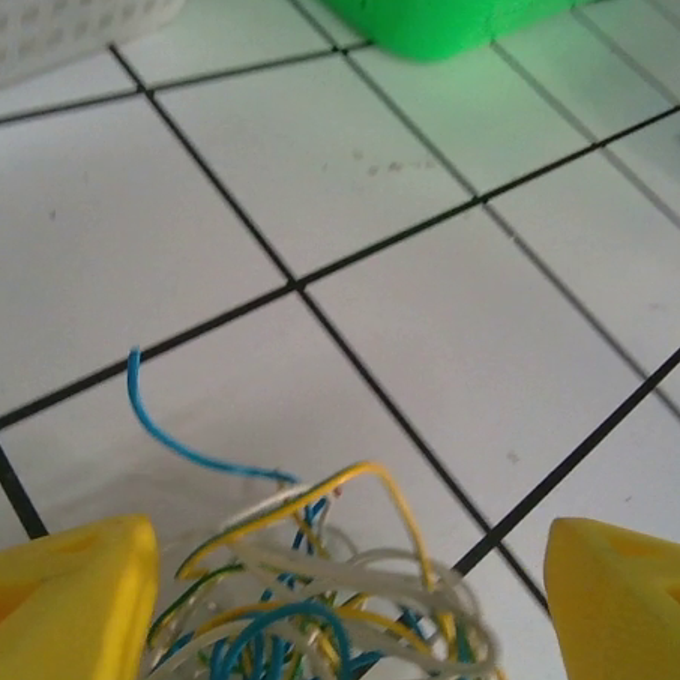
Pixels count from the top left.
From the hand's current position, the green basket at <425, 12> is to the right.
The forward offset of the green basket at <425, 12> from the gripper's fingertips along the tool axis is 22.6cm.
